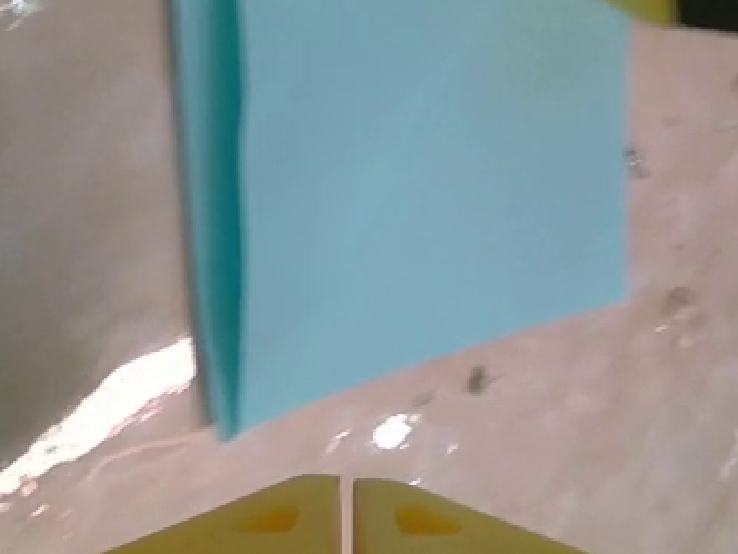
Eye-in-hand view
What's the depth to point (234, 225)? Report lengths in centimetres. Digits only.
12.2
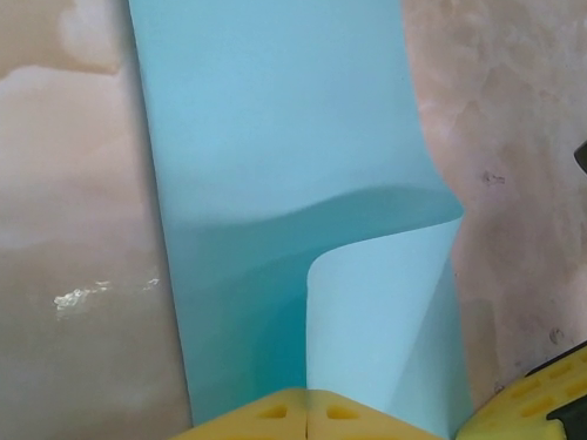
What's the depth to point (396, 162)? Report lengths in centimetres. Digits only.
14.5
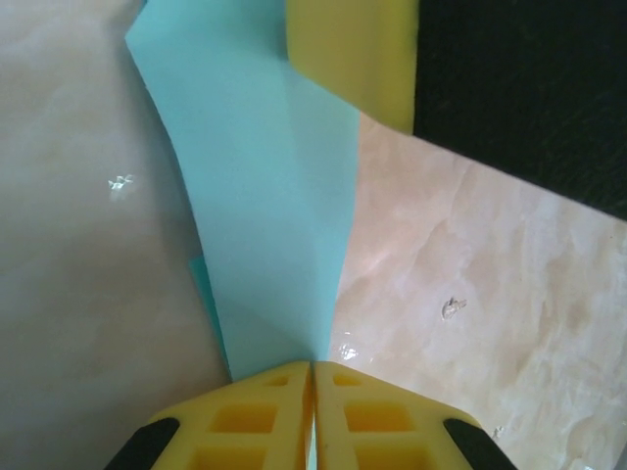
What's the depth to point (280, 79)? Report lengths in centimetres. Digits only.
8.1
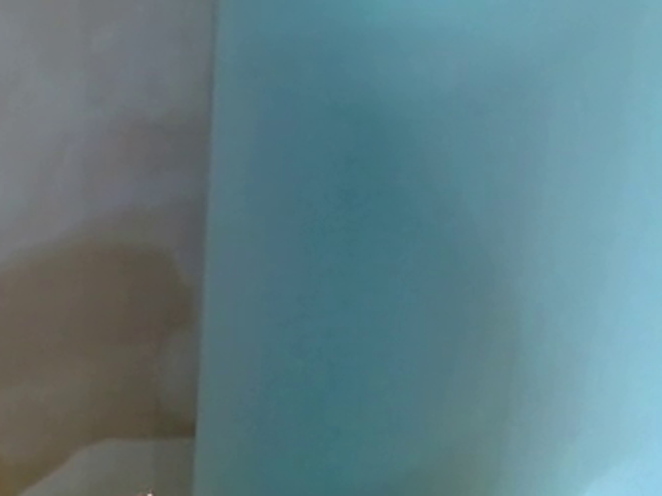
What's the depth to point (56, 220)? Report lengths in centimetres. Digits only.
7.7
